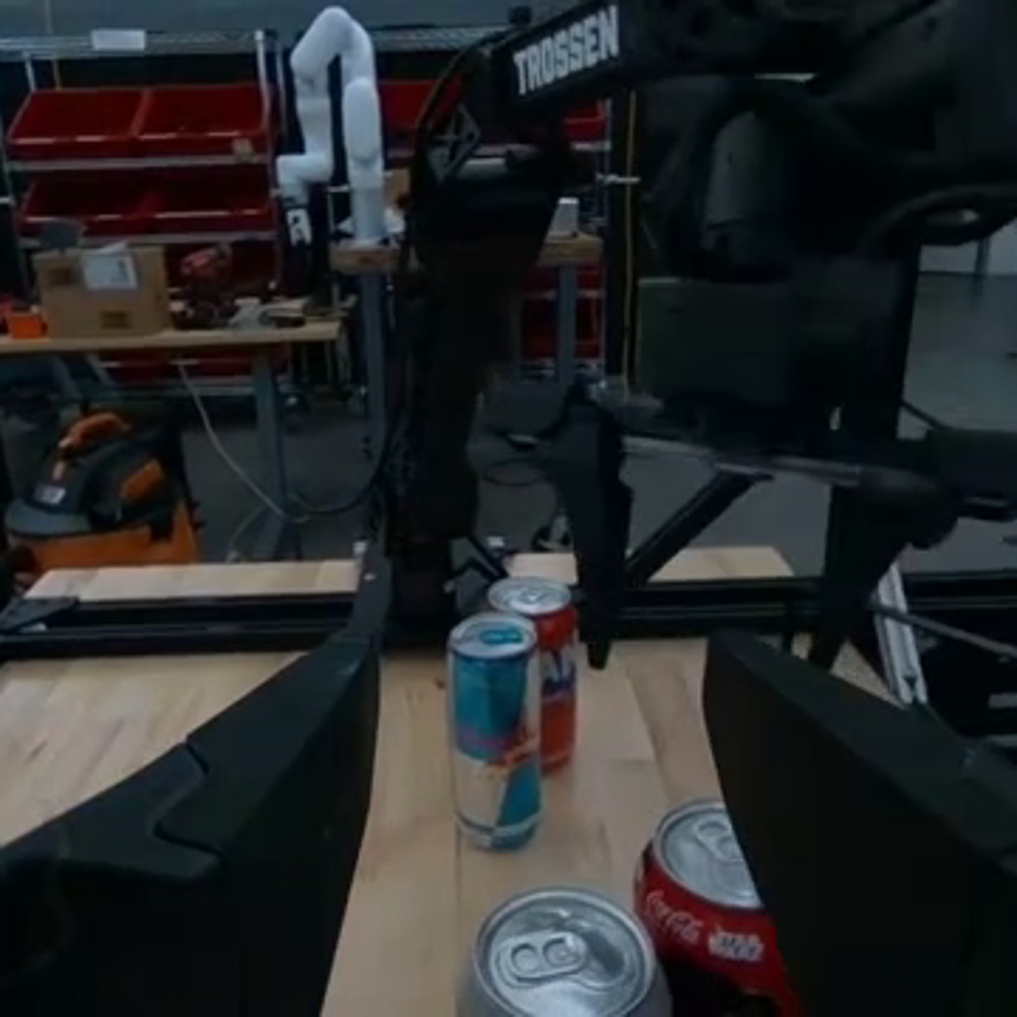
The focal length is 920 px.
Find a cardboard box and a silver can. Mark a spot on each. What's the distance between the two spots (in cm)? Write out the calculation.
Cardboard box: at (105, 300), depth ~ 260.1 cm
Silver can: at (563, 950), depth ~ 28.0 cm
Offset in the image plane ~ 129.7 cm
Depth offset = 260.1 - 28.0 = 232.1 cm
Distance = sqrt(offset in the image plane**2 + depth offset**2) = sqrt(129.7**2 + 232.1**2) = 265.9 cm
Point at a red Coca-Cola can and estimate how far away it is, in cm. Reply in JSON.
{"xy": [702, 913], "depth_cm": 31.1}
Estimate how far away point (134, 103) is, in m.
3.505
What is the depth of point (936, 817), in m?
0.064
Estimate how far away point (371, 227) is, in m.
2.503
